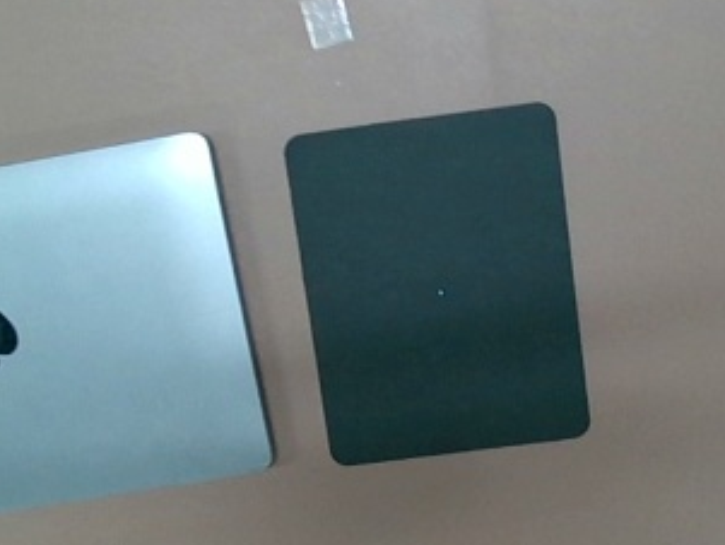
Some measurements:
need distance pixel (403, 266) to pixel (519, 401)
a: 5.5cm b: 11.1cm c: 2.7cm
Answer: b
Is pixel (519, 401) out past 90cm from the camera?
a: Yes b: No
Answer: b
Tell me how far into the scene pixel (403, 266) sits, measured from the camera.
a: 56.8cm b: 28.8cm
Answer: a
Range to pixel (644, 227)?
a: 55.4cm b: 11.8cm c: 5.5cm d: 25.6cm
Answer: a
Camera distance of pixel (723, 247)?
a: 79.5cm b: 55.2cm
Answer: b
